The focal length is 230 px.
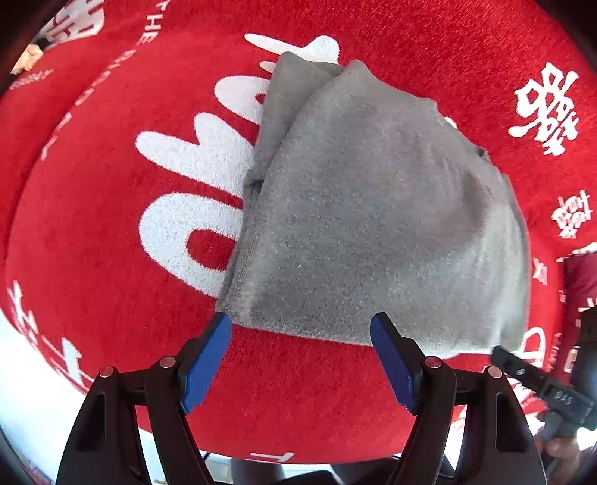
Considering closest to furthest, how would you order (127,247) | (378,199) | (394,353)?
(394,353), (127,247), (378,199)

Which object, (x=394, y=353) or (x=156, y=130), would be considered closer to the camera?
(x=394, y=353)

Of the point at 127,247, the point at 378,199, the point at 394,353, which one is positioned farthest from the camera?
the point at 378,199

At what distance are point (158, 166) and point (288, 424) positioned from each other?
22.0 centimetres

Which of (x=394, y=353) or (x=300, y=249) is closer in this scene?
(x=394, y=353)

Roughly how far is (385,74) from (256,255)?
0.27 metres

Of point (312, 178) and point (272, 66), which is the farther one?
point (272, 66)

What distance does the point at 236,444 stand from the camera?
5.55 inches

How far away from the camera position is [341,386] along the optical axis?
0.16m

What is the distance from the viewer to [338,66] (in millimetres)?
184

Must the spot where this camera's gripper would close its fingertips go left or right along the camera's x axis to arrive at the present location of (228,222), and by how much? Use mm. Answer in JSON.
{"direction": "left", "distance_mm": 46}

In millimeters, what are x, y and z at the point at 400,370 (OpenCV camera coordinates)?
(38, 44, 73)

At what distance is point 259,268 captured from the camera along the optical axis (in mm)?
131

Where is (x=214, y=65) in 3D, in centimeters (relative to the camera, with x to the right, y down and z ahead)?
(-8.6, -19.0, 16.3)

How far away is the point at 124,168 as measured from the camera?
0.425 ft

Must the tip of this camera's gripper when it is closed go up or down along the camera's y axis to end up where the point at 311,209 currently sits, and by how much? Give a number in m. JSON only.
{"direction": "up", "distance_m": 0.062}

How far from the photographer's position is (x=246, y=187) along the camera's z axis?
14.5 centimetres

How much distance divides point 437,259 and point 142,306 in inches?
8.70

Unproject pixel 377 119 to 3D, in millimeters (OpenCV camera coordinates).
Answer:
(71, -122, 176)

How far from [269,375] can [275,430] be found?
5.7cm

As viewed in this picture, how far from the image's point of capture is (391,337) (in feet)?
0.29

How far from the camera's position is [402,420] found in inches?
6.75

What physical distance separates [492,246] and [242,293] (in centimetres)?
24.2

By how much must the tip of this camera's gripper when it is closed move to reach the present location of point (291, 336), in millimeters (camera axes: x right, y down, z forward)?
(-5, 21, 18)

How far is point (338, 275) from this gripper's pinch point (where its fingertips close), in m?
0.04

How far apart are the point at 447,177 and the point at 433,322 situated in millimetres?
138

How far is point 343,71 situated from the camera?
0.18 meters
